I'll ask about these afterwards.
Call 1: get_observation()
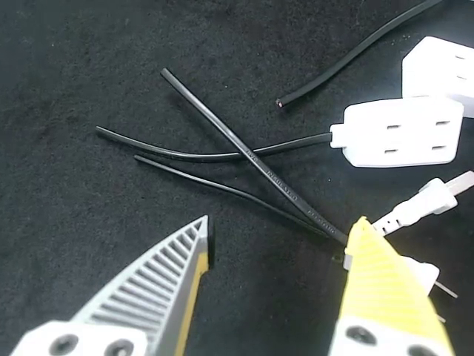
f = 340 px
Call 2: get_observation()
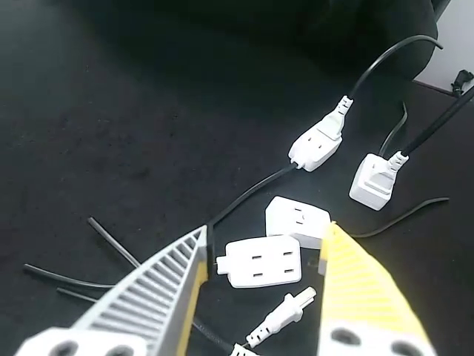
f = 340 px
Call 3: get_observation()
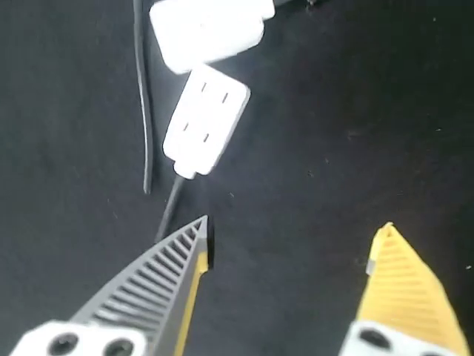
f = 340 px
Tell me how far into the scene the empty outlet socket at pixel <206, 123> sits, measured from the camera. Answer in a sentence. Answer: From the lens, the empty outlet socket at pixel <206, 123> is about 163 millimetres away.
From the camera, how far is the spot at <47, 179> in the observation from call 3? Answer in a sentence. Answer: The spot at <47, 179> in the observation from call 3 is at a depth of 213 millimetres.
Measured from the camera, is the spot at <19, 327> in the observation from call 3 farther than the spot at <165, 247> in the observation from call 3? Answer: Yes
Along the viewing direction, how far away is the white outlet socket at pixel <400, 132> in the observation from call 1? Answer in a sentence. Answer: The depth of the white outlet socket at pixel <400, 132> in the observation from call 1 is 157 millimetres.
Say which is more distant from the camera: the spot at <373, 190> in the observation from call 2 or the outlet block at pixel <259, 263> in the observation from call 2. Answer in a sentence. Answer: Between the spot at <373, 190> in the observation from call 2 and the outlet block at pixel <259, 263> in the observation from call 2, the greater distance from the camera belongs to the spot at <373, 190> in the observation from call 2.
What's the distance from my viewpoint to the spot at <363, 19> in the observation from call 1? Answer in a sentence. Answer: The range from the camera to the spot at <363, 19> in the observation from call 1 is 202 millimetres.
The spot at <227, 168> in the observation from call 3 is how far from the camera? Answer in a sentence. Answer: The distance from the camera to the spot at <227, 168> in the observation from call 3 is 190 millimetres.
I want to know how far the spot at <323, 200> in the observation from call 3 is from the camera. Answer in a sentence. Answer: From where the picture was taken, the spot at <323, 200> in the observation from call 3 is about 184 millimetres away.
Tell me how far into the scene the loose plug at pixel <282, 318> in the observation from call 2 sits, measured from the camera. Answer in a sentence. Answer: The distance between the lens and the loose plug at pixel <282, 318> in the observation from call 2 is 210 millimetres.
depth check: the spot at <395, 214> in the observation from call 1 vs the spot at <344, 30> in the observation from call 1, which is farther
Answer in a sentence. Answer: Depth comparison of the spot at <395, 214> in the observation from call 1 and the spot at <344, 30> in the observation from call 1: the farther is the spot at <344, 30> in the observation from call 1.
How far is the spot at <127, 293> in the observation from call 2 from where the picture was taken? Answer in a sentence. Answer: The spot at <127, 293> in the observation from call 2 appears at a camera distance of 90 millimetres.
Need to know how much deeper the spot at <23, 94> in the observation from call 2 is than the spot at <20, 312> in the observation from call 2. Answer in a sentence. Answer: Behind the spot at <20, 312> in the observation from call 2, at a greater camera distance, sits the spot at <23, 94> in the observation from call 2, by 103 millimetres.
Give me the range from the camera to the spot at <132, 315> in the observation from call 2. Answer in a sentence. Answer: The distance from the camera to the spot at <132, 315> in the observation from call 2 is 83 millimetres.
